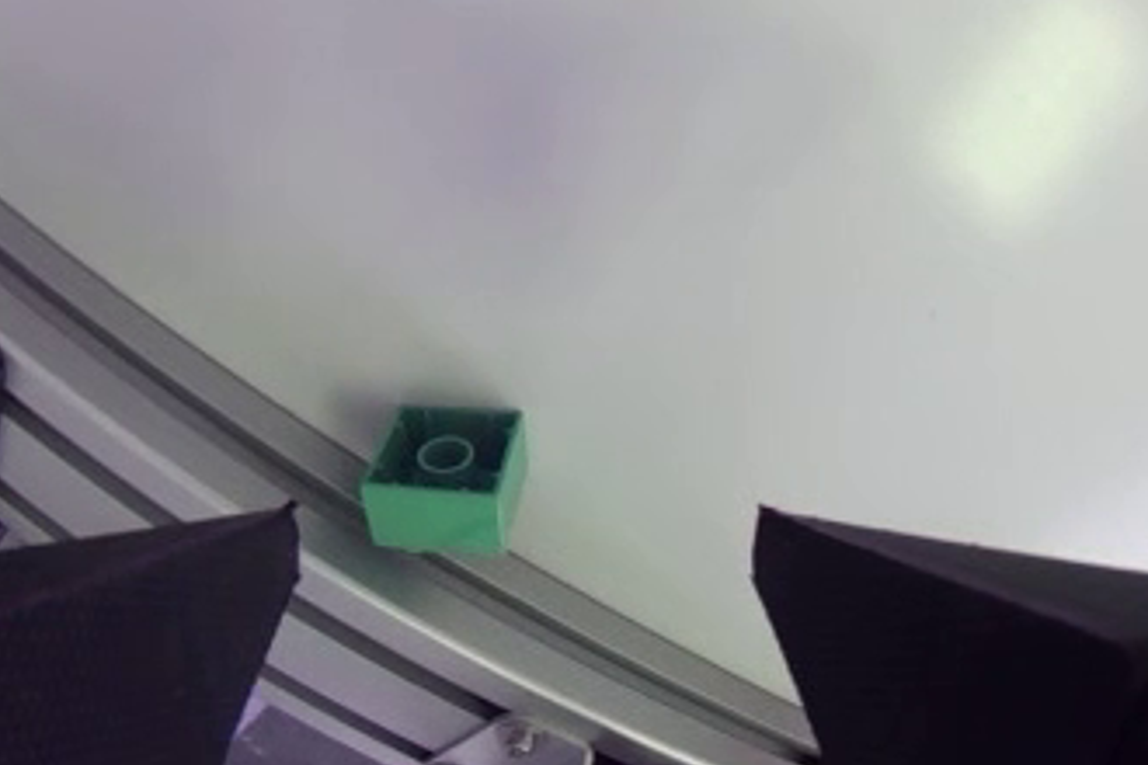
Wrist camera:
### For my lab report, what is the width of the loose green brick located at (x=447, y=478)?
approximately 3.5 centimetres

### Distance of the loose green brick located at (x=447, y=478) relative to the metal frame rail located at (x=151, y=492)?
approximately 7.2 centimetres

